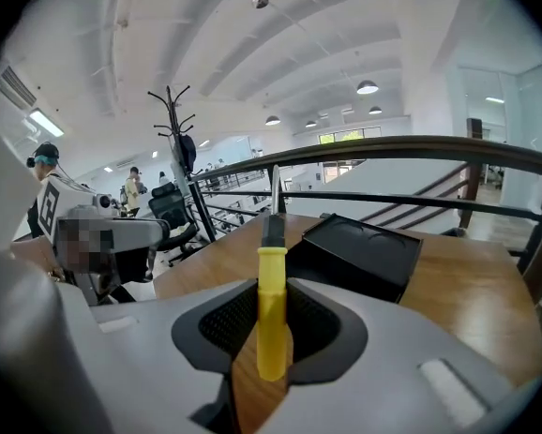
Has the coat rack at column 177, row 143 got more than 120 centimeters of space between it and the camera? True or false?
False.

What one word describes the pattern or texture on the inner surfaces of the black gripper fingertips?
Dotted

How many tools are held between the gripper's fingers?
One tool

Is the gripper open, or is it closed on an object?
The gripper is closed on an object.

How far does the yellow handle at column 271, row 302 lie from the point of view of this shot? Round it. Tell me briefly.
The yellow handle at column 271, row 302 appears at a camera distance of 10 centimeters.

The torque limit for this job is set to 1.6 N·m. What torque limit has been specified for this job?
The specified torque limit is 1.6 N·m.

